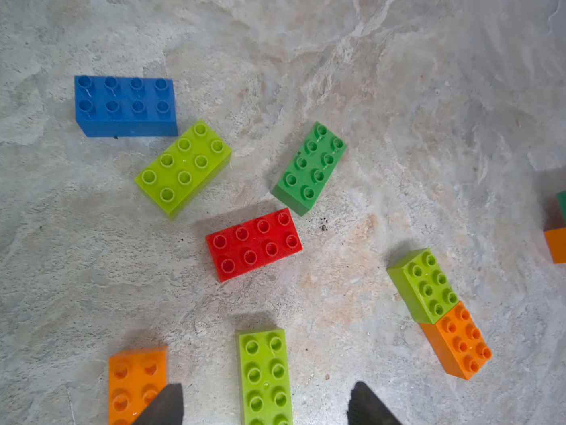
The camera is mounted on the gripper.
### how far should the hand go to the side and up or down to be in front of the blue brick at (x=123, y=107)
9.6cm to the left / 8.0cm up.

### What up/down adjustment of the end effector, in its own frame, centers it on the lime brick at (x=193, y=161)?
4.9cm up.

### distance gripper fingertips→the orange brick at (x=463, y=352)?
Roughly 18.3cm.

### If the gripper moves 20cm in the direction it points, is it still short of the lime brick at (x=193, y=161), or not? Reply YES or NO.
NO.

### quick check: the lime brick at (x=193, y=161) left or right of the tool tip
Left.

